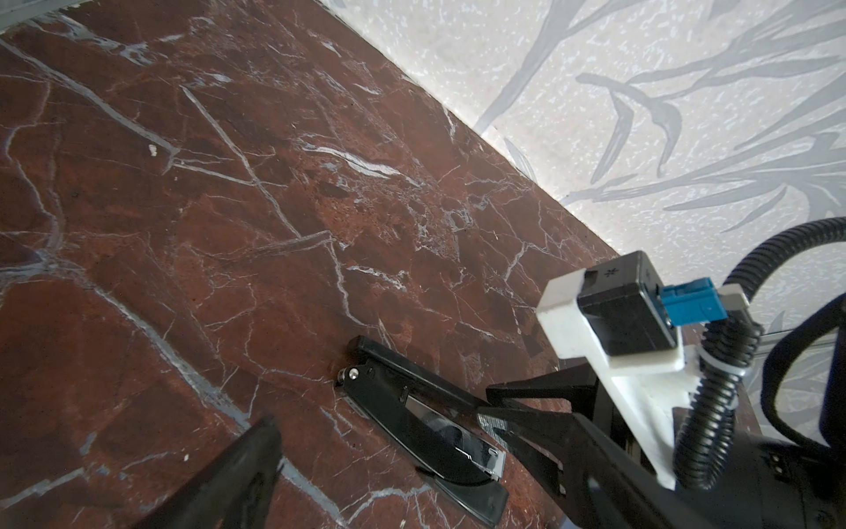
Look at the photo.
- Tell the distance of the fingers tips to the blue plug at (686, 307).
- Distance is 10.9cm.
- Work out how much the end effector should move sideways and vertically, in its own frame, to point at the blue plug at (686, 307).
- It's 10.2cm to the right and 2.3cm up.
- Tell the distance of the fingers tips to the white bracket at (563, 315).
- Distance is 7.6cm.
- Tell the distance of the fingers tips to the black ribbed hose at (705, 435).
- Distance is 11.7cm.
